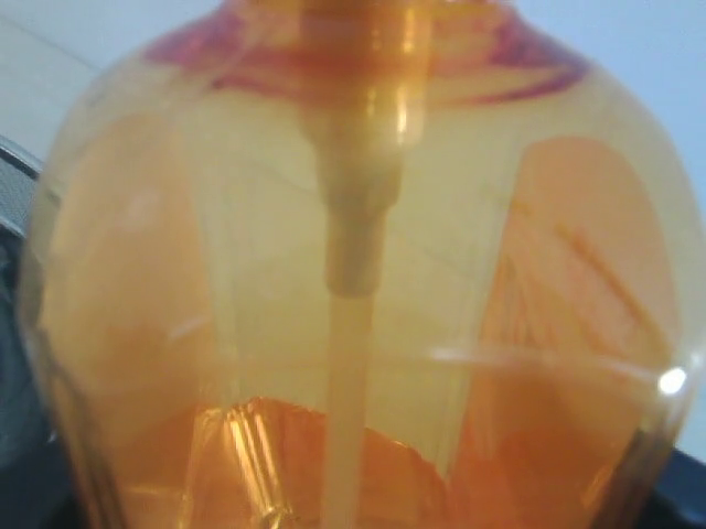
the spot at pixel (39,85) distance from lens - 35.9 cm
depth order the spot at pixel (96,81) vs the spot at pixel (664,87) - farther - the spot at pixel (96,81)
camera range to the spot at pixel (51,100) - 35.4 cm
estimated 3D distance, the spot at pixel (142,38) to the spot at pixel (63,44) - 6.4 cm
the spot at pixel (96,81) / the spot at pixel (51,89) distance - 3.1 cm
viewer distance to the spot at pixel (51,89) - 36.1 cm
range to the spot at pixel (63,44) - 39.5 cm
